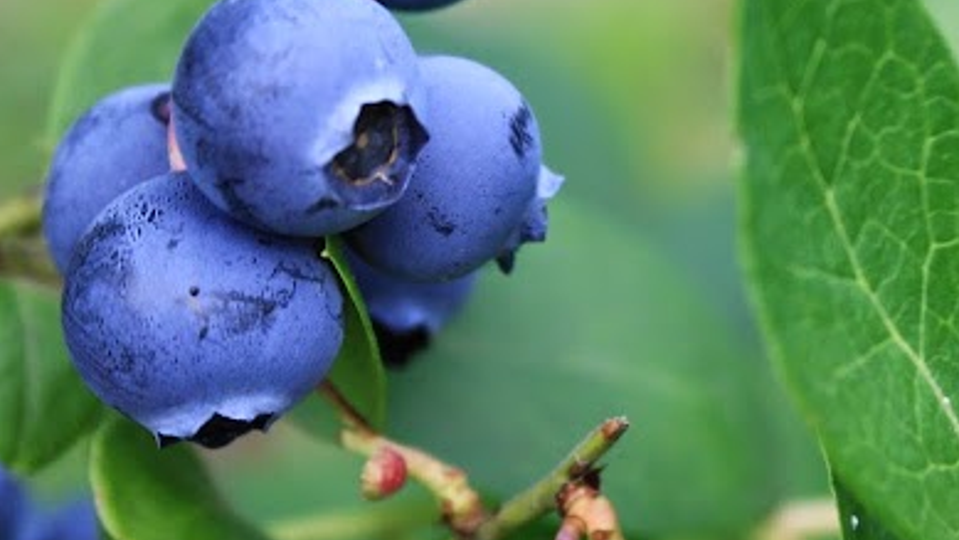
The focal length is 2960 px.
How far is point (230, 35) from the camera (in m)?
0.153
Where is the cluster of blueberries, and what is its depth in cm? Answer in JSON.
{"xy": [311, 136], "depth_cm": 15.1}
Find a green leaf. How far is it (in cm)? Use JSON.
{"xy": [881, 233], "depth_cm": 15.8}
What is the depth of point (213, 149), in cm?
15.3
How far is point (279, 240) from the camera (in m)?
0.158
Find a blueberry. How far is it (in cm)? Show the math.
Position in the image: (198, 314)
Opposite edges: (72, 265), (329, 368)
Size in the image = √((329 - 72)² + (368 - 265)²) = 277 px
Physical size ≈ 1.5 cm
Distance = focal length · physical size / size in the image = 2960 · 1.5 / 277 = 16.0 cm
